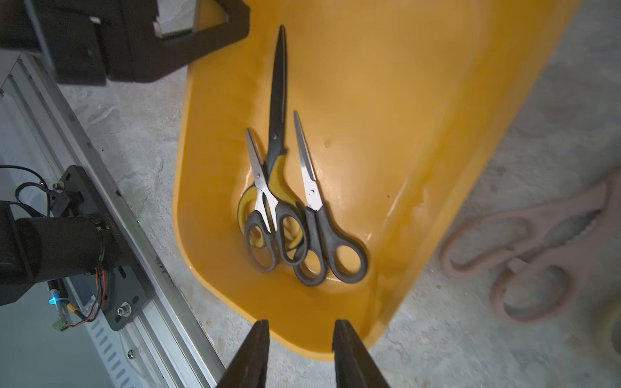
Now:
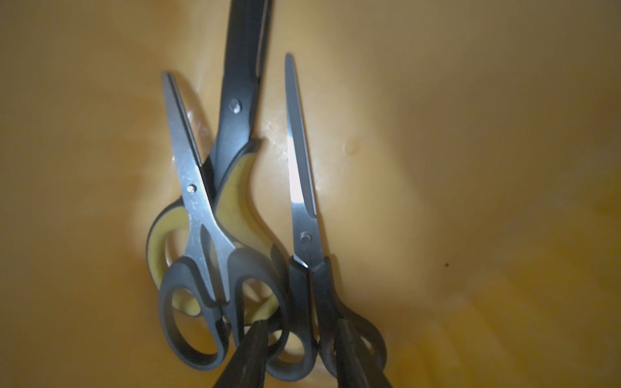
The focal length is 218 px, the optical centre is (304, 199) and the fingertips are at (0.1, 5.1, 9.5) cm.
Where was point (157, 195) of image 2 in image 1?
[242, 185]
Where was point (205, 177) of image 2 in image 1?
[263, 170]
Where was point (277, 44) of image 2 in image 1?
[290, 108]
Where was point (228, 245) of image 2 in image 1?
[275, 200]
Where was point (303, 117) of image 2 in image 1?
[305, 130]
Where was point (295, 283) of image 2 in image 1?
[312, 220]
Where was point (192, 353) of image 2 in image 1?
[260, 268]
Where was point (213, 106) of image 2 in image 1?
[265, 139]
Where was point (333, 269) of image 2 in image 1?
[328, 209]
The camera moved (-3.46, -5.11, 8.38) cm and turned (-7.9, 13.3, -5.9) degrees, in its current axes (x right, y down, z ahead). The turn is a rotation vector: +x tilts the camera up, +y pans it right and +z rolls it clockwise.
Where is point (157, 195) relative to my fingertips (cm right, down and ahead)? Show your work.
In image 1: (242, 185)
Lens distortion: small
Corrected for the turn = (242, 185) rotated by (7.9, -13.3, 5.9) degrees = (184, 141)
Parallax in y = 141 - 195 = -54 px
Pixels from centre = 141 - 199 = -58 px
Depth = (focal length * move down - pixels from centre * move ahead) / parallax = (218 * (-5.11) - (-58) * 8.38) / (-54) = (-1113.98 - (-486.04)) / (-54) = -627.94 / (-54) = 11.6 cm
Right of the camera = (x - centre x) * depth / focal length = (157 - 304) * 11.6 / 218 = -7.8 cm
Down from the camera = (y - centre y) * depth / focal length = (195 - 199) * 11.6 / 218 = -0.2 cm
From the fingertips = (right, down, depth) - fingertips = (-7.8, -0.2, 11.6) - (0.1, 5.1, 9.5) = (-7.9, -5.3, 2.1) cm
If I closed now, would that point be between the fingertips? no
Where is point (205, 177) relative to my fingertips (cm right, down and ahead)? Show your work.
In image 1: (263, 170)
Lens distortion: small
Corrected for the turn = (263, 170) rotated by (7.9, -13.3, 5.9) degrees = (210, 128)
Parallax in y = 128 - 177 = -49 px
Pixels from centre = 128 - 199 = -71 px
Depth = (focal length * move down - pixels from centre * move ahead) / parallax = (218 * (-5.11) - (-71) * 8.38) / (-49) = (-1113.98 - (-594.98)) / (-49) = -519 / (-49) = 10.6 cm
Right of the camera = (x - centre x) * depth / focal length = (205 - 304) * 10.6 / 218 = -4.8 cm
Down from the camera = (y - centre y) * depth / focal length = (177 - 199) * 10.6 / 218 = -1.1 cm
From the fingertips = (right, down, depth) - fingertips = (-4.8, -1.1, 10.6) - (0.1, 5.1, 9.5) = (-4.9, -6.2, 1.1) cm
If I closed now, would that point be between the fingertips? no
